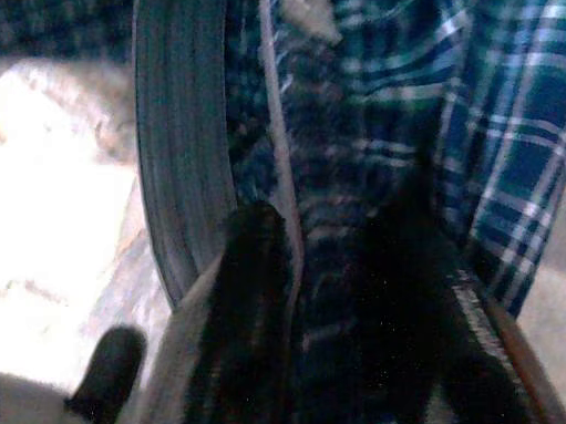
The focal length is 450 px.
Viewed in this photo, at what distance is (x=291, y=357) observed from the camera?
6.8cm

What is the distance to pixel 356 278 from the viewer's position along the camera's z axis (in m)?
0.08

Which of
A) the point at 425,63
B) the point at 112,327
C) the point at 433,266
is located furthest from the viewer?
the point at 112,327

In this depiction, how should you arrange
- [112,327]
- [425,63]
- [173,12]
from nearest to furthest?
[425,63]
[173,12]
[112,327]

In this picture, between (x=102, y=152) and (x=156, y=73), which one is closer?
(x=156, y=73)

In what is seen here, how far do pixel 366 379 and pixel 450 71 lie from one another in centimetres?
6.3

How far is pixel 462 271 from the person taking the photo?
0.220 ft

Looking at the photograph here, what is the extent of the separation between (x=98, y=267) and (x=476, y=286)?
712 mm

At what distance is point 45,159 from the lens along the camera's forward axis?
2.512 feet

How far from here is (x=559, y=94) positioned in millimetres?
80

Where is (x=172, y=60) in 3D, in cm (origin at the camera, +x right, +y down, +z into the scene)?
(-3.5, -4.9, 14.5)

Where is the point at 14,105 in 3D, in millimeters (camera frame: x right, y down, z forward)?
(-477, -189, 805)

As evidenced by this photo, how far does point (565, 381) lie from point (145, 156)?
0.68m

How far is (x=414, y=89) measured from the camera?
94 millimetres

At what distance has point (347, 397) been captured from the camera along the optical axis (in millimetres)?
76

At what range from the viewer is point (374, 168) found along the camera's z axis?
3.67 inches

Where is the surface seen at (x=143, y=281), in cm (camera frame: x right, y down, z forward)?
(-21.2, 10.6, 68.6)

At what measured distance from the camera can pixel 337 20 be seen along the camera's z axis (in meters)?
0.10

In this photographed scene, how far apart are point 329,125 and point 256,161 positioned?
0.05 metres

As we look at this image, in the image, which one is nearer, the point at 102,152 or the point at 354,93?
the point at 354,93

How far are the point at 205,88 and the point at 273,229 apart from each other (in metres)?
0.08

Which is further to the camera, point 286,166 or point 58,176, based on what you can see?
point 58,176
